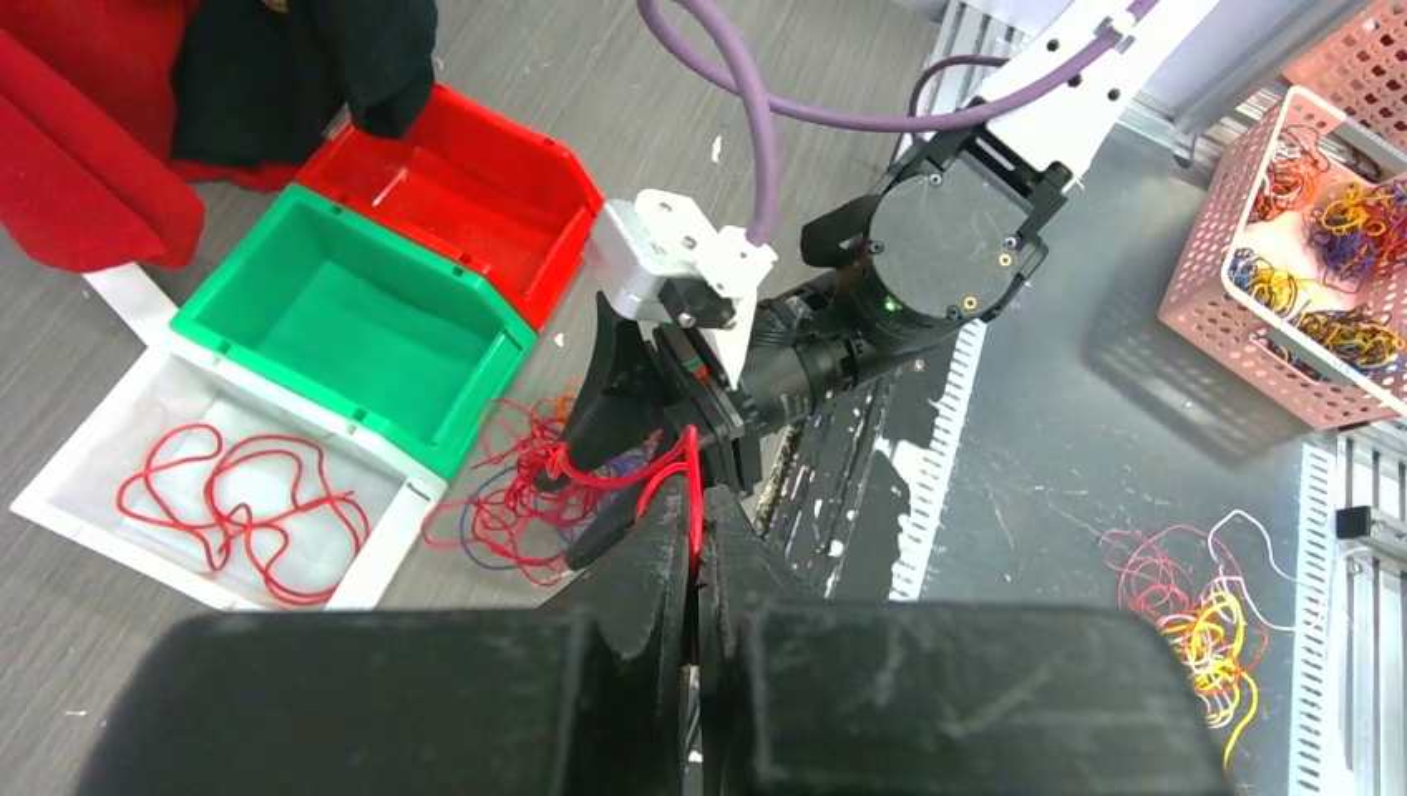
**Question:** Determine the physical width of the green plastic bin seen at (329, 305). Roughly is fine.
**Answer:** 12 centimeters

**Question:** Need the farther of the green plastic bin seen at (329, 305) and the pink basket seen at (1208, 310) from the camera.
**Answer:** the pink basket

